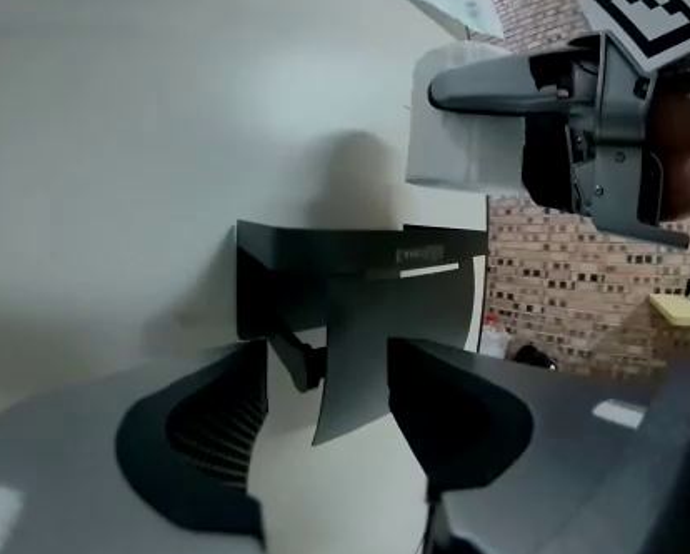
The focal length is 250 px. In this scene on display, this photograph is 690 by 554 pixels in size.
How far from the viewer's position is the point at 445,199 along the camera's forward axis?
32.5 cm

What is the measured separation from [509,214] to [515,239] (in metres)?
0.206

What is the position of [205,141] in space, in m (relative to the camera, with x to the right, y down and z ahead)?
(-0.106, -0.099, 0.155)

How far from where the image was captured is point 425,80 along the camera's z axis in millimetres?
140

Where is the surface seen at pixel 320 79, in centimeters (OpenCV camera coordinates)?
(-2.2, -19.0, 19.5)

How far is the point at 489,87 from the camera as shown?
0.358ft

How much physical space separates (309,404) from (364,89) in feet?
1.129

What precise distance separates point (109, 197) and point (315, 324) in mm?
197

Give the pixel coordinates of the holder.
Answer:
(355, 274)

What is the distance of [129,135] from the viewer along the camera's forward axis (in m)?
0.123

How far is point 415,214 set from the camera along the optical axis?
294mm

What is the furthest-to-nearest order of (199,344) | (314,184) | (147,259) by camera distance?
(314,184)
(199,344)
(147,259)

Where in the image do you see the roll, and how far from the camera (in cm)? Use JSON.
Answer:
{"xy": [450, 141], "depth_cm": 14.5}

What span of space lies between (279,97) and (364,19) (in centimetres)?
18.1

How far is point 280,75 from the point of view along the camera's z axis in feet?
0.569

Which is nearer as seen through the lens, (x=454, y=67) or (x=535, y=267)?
(x=454, y=67)

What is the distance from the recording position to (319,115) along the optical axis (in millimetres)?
202

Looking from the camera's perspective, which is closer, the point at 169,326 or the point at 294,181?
the point at 169,326

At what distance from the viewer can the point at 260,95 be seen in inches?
6.66
